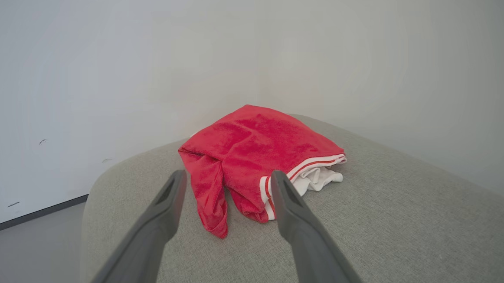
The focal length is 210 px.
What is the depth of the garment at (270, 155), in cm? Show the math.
True size ~ 19.0 cm
Edge pixels: (195, 198), (314, 131)
Size in pixels = sqrt((314 - 195)**2 + (198 - 131)**2) = 137 px
Depth = focal length * true size / size in pixels = 210 * 19.0 / 137 = 29.1 cm
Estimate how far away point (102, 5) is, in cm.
63.6
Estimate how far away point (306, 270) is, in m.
0.068
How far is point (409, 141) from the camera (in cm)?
51.6
